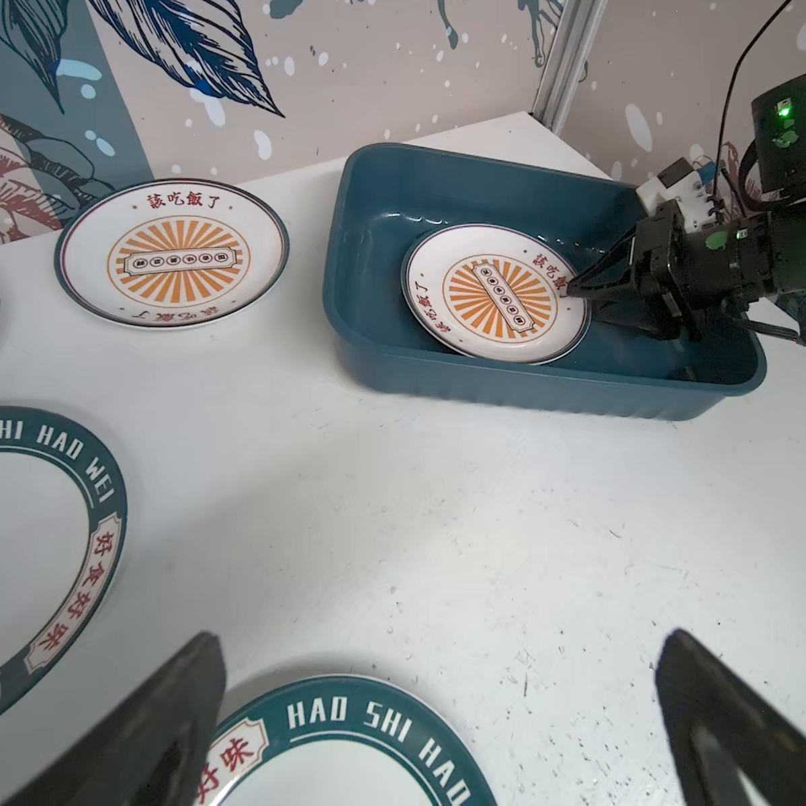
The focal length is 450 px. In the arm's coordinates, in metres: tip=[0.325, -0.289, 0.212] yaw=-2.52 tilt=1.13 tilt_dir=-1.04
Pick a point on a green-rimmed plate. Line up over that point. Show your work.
Green-rimmed plate: at (336, 740)
Spot straight below the gripper: (375, 723)
Error right in the image ≈ -0.020 m
Error up in the image ≈ -0.007 m
Image right, in the arm's axes = (cos(yaw), sin(yaw)) = (cos(-2.52), sin(-2.52)) = (-0.813, -0.582)
Image up, in the arm's axes = (-sin(yaw), cos(yaw)) = (0.582, -0.813)
Move = error right · image right + error up · image up = -0.020 · (-0.813, -0.582) + (-0.007) · (0.582, -0.813) = (0.012, 0.017) m
Target = tip + move = (0.325, -0.289) + (0.012, 0.017) = (0.337, -0.272) m
Length of the move = √(0.012² + 0.017²) = 0.021 m
Lined up already (within 0.02 m)? 0.021 ≥ 0.02, so no
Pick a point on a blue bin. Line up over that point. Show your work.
Blue bin: at (408, 191)
Spot straight below the gripper: (375, 723)
Error right in the image ≈ 0.002 m
Error up in the image ≈ 0.415 m
Image right, in the arm's axes = (cos(yaw), sin(yaw)) = (cos(-2.52), sin(-2.52)) = (-0.813, -0.582)
Image up, in the arm's axes = (-sin(yaw), cos(yaw)) = (0.582, -0.813)
Move = error right · image right + error up · image up = 0.002 · (-0.813, -0.582) + 0.415 · (0.582, -0.813) = (0.240, -0.339) m
Target = tip + move = (0.325, -0.289) + (0.240, -0.339) = (0.565, -0.628) m
Length of the move = √(0.240² + (-0.339)²) = 0.415 m
Lined up already (within 0.02 m)? 0.415 ≥ 0.02, so no
